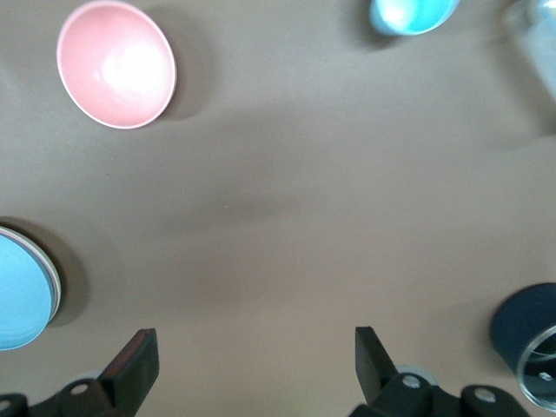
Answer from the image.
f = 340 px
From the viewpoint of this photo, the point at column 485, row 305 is 53.1cm away.
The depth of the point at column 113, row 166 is 47.9cm.
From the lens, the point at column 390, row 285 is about 52.5cm away.
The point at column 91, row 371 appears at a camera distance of 60.1cm.
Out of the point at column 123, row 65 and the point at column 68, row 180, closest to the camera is the point at column 123, row 65.
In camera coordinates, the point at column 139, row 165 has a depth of 47.7cm.
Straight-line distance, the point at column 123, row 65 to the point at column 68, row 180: 19.1cm.
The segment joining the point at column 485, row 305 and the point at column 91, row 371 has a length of 68.5cm.
